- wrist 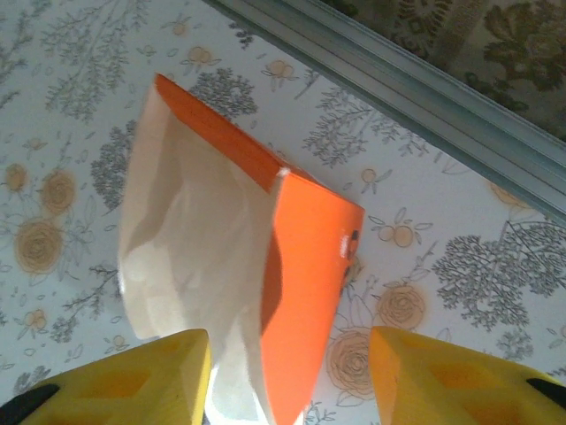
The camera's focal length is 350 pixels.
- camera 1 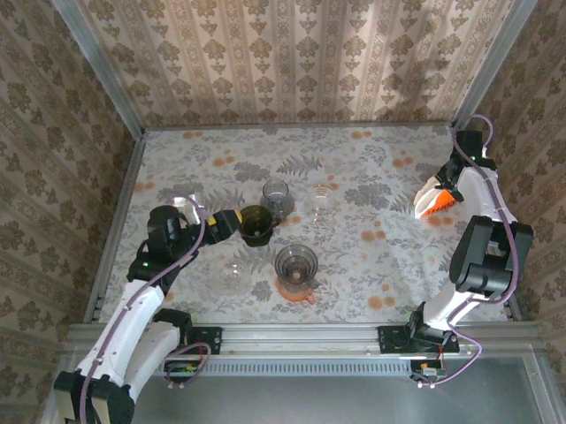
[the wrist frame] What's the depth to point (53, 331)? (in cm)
24.2
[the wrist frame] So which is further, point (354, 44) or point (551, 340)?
point (354, 44)
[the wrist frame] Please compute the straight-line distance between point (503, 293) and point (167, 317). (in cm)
18.4
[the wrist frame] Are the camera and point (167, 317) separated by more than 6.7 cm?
yes
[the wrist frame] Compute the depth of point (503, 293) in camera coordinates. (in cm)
19.7
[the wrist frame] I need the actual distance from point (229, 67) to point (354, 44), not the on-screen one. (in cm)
8.5
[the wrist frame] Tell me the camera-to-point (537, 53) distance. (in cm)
18.5
